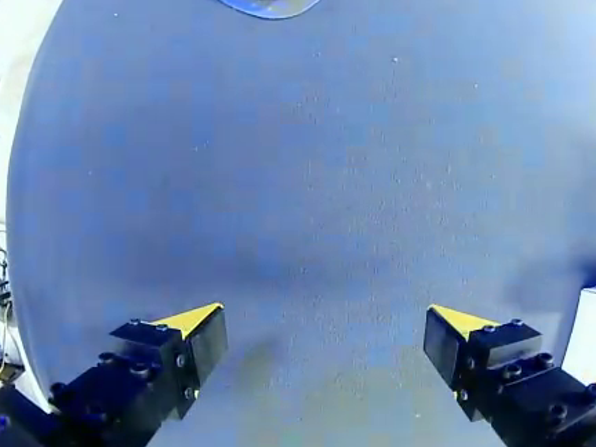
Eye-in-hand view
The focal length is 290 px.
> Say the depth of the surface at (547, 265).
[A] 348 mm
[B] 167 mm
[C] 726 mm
B
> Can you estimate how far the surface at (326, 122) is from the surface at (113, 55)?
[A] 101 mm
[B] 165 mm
B
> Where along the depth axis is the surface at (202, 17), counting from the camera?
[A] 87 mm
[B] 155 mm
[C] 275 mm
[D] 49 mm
B
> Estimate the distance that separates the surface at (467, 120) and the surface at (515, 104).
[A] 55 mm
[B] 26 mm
A
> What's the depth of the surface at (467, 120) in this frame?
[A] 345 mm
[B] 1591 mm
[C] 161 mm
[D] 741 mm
C
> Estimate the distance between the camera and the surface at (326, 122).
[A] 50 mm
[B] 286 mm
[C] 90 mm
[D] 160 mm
D
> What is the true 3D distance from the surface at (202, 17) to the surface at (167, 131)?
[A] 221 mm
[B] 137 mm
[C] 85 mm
C
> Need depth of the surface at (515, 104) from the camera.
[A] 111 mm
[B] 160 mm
B
